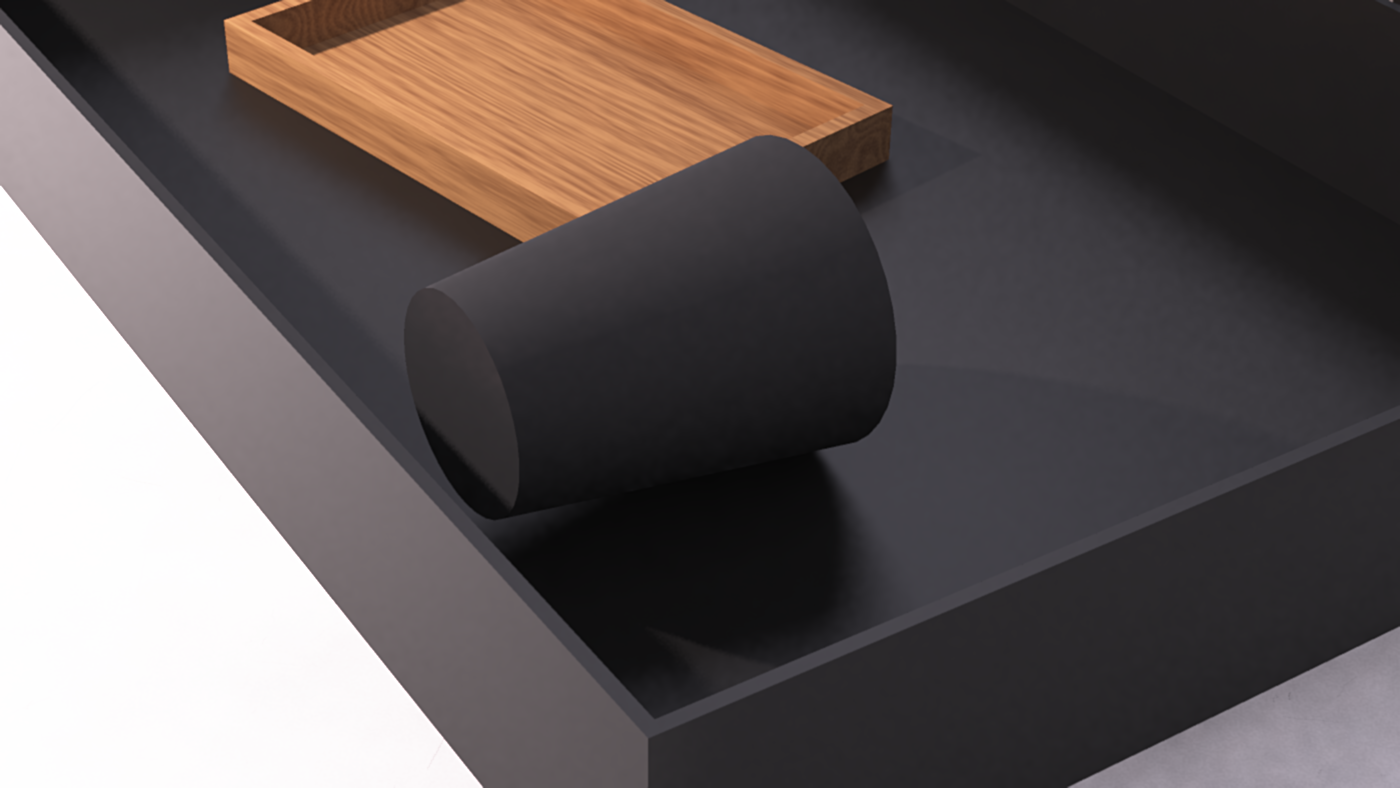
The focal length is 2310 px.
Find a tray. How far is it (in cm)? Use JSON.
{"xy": [544, 96], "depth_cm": 85.2}
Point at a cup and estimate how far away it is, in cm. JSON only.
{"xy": [658, 338], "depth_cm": 59.5}
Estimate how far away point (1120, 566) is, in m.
0.529
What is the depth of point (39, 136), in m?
0.736
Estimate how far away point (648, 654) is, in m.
0.597
